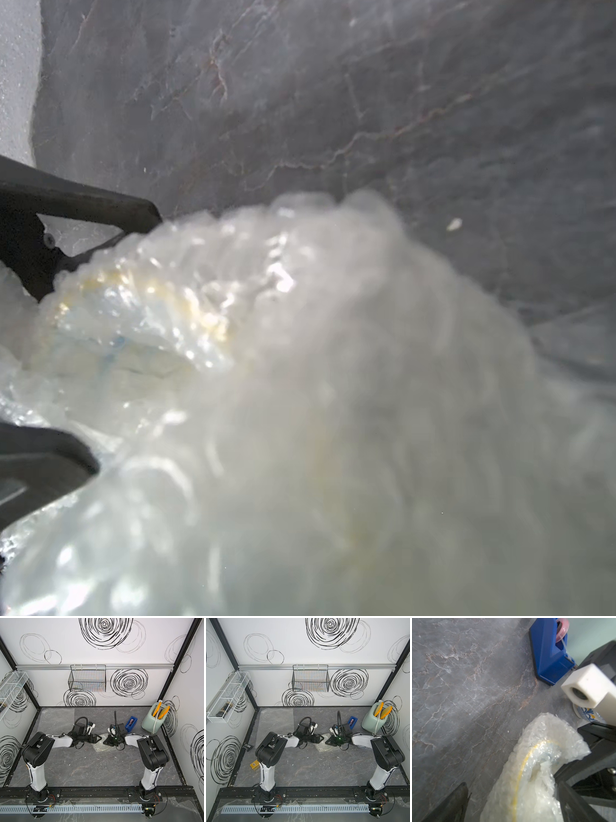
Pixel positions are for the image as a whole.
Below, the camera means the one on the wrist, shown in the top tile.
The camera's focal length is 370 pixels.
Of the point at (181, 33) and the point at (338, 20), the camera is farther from the point at (181, 33).
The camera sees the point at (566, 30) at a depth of 83 millimetres.
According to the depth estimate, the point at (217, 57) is 132 millimetres from the camera.
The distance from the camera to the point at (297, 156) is 117 millimetres.
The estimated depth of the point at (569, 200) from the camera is 84 millimetres.
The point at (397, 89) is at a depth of 100 millimetres.
